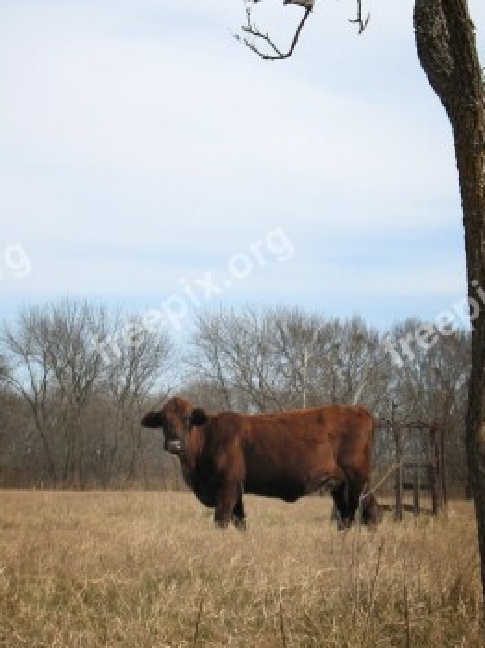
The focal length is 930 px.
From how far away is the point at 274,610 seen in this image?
6412 mm

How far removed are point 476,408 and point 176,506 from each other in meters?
14.7

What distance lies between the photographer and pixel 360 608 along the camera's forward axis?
6.16 metres

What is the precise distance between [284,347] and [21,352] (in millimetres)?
17185

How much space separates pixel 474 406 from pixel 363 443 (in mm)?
11143

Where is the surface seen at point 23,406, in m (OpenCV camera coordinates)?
(-11.21, 4.23, 47.26)

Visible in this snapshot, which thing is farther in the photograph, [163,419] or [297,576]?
[163,419]

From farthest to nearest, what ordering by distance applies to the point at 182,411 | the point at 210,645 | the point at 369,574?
the point at 182,411, the point at 369,574, the point at 210,645

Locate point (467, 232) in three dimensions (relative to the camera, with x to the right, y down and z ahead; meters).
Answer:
(1.25, -0.51, 5.22)

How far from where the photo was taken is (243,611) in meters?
6.36

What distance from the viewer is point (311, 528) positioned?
13.9 meters

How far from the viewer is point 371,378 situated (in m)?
36.2

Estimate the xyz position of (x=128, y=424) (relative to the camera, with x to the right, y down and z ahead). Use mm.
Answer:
(-5341, 4751, 43389)

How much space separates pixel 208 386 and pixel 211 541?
25637 mm

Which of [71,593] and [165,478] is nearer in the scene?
[71,593]

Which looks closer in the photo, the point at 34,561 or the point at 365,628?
the point at 365,628

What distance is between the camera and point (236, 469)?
49.3 ft

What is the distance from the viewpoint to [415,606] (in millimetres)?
6566

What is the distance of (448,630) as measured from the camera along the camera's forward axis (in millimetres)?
6019

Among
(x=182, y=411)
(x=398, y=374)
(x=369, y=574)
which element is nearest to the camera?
(x=369, y=574)

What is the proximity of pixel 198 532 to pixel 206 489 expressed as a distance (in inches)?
128

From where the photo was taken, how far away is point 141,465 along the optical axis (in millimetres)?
43615

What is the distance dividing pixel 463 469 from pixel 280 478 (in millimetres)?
25591
